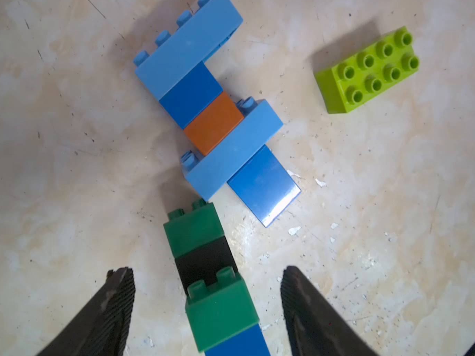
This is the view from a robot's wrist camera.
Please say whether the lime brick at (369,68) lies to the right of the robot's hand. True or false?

true

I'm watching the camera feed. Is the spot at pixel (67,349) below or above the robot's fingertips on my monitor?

below

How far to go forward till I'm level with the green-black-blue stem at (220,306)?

about 0.6 cm

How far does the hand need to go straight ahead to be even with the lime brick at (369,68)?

about 9.9 cm

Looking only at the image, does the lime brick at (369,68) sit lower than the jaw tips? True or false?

false

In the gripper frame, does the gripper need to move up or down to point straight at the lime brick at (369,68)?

up

